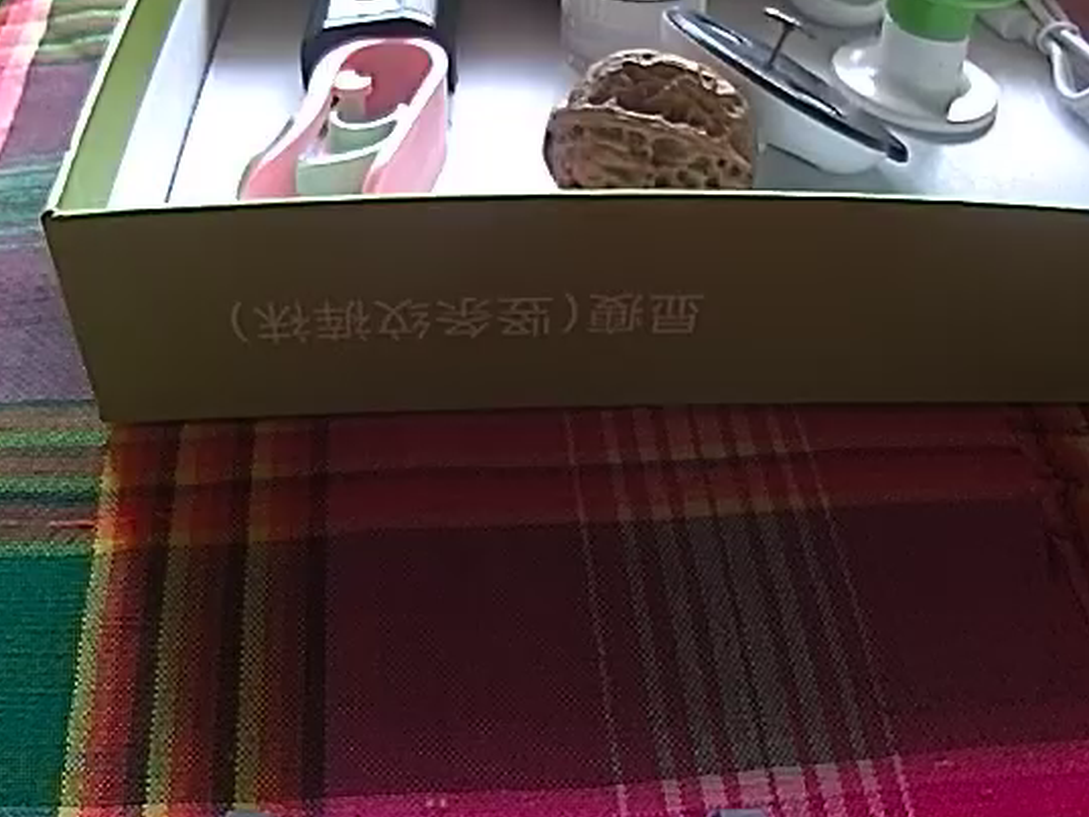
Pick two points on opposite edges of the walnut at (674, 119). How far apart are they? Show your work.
Actual span ≈ 3.0 cm
Endpoints: (548, 119), (749, 119)
Apparent span = 749 − 548 = 201 px
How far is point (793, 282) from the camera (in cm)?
15.0
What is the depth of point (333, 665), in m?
0.145
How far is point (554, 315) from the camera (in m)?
0.153
